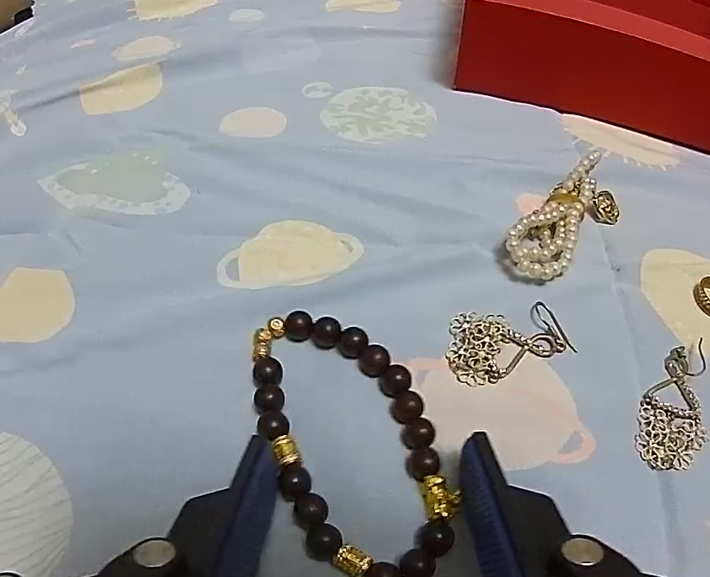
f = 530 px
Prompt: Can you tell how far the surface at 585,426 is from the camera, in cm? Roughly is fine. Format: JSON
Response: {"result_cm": 13}

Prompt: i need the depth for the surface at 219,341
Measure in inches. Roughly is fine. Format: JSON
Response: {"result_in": 6}

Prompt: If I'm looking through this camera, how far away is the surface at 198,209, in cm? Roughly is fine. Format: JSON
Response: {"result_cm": 18}

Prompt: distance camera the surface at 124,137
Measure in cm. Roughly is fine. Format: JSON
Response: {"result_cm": 22}

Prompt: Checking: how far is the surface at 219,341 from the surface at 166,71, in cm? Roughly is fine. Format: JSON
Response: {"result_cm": 19}

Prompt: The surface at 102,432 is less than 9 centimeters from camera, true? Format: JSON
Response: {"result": false}

